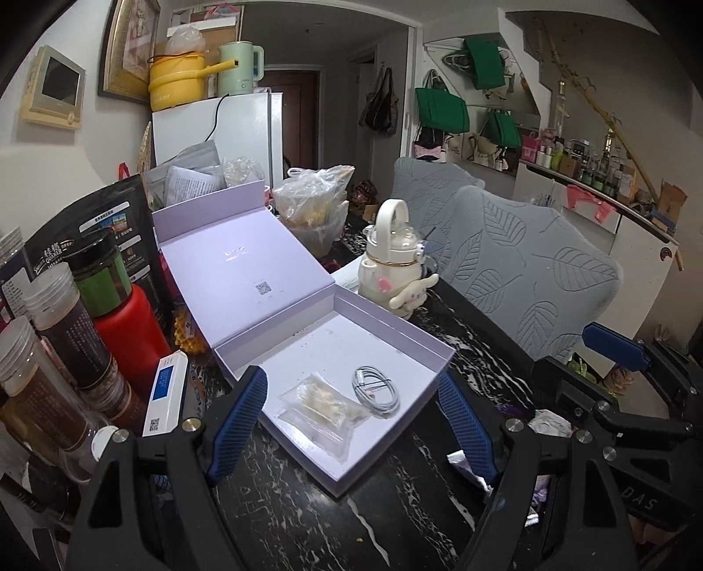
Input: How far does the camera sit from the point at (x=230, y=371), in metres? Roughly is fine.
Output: 0.28 m
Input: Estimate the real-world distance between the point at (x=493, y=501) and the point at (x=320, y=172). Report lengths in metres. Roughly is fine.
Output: 0.59 m
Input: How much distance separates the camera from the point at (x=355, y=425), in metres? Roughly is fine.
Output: 0.29 m
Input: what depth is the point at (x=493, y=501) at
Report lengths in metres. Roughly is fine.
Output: 0.04 m
